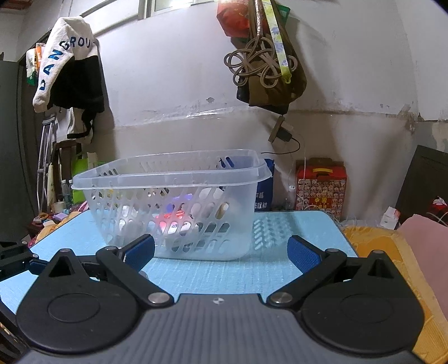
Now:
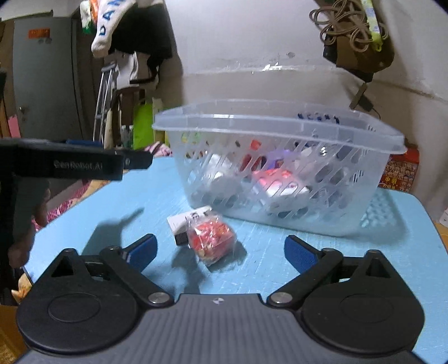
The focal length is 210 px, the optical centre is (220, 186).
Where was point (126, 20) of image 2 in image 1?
[64, 74]
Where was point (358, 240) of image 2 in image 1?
[248, 261]
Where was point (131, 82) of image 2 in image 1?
[68, 136]
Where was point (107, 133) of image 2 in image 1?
[50, 187]
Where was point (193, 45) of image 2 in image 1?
[123, 98]
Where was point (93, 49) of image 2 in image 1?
[34, 103]
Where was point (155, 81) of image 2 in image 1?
[90, 135]
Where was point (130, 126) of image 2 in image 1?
[69, 181]
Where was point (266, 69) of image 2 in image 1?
[188, 116]
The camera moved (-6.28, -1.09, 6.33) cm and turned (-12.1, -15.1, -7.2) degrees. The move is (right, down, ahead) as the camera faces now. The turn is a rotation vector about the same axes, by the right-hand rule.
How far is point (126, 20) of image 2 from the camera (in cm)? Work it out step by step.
In image 1: (64, 74)
Lens distortion: too large to triangulate
Estimated depth: about 69.2 cm
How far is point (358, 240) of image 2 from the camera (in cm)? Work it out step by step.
In image 1: (248, 261)
Lens distortion: too large to triangulate
Estimated depth: about 19.8 cm
